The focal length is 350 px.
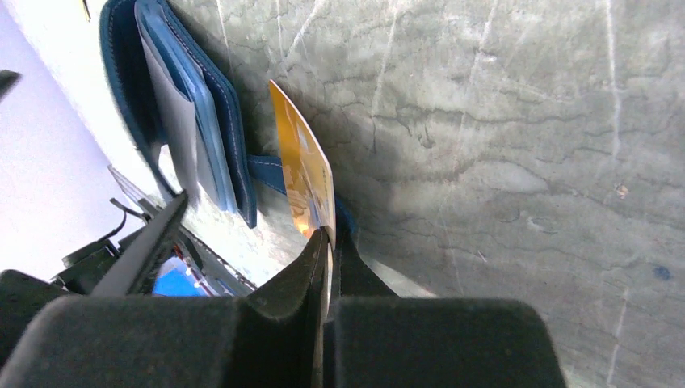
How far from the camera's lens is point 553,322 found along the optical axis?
0.10 meters

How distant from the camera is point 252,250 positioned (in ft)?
0.90

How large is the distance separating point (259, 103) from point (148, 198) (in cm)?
49.6

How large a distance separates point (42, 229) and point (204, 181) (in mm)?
707

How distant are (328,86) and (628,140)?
0.252 feet

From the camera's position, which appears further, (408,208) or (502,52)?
(408,208)

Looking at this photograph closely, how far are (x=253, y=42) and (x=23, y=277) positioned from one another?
16.9cm

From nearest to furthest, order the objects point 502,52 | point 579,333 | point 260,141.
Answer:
point 502,52
point 579,333
point 260,141

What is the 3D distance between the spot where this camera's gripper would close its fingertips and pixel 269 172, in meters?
0.04

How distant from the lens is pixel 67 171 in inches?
26.17

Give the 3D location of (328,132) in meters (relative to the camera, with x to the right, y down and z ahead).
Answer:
(-0.007, -0.021, 0.121)

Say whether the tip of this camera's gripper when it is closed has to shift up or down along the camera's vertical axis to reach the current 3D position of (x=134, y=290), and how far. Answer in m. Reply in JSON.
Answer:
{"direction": "down", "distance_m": 0.024}

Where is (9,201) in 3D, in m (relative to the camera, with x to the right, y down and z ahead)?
(-0.604, 0.017, 0.617)

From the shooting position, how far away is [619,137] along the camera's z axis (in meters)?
0.06

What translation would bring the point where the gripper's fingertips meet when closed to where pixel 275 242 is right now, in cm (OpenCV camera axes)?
(-4.1, 1.4, 7.7)

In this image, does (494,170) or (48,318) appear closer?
(48,318)

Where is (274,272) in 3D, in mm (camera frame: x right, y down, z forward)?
(-56, 60, 265)

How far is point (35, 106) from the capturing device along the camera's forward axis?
1.988ft

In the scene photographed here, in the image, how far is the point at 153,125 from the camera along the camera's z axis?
168 mm

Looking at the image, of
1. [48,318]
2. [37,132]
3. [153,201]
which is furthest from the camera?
[37,132]

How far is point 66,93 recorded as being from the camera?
0.59m

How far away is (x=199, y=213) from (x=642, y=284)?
338mm

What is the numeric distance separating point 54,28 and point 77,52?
5.4 cm

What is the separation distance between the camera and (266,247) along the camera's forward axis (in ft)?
0.81

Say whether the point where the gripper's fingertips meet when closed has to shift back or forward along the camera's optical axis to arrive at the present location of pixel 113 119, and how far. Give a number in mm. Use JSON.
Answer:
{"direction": "forward", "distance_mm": 255}

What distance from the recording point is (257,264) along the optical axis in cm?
28.7

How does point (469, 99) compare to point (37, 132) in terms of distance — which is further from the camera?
point (37, 132)
